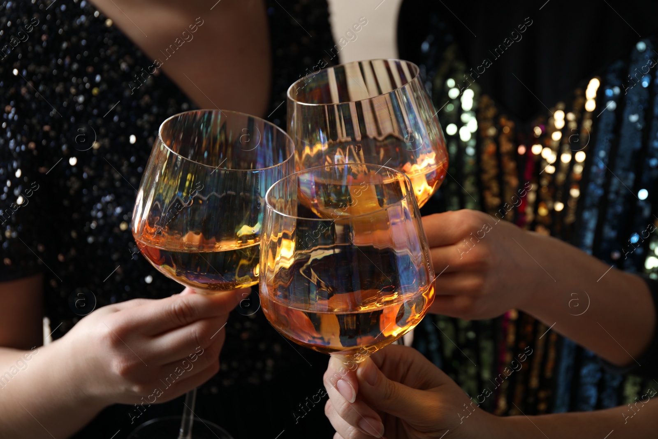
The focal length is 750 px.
Prompt: teleop here, will the wine glass @ column 344, row 258 fit between the pads at 20 cm open?
Response: yes

Prompt: Range to the wine glass @ column 344, row 258 in centimeters? Answer in a sentence.
Response: The camera depth at the wine glass @ column 344, row 258 is 39.8 cm.

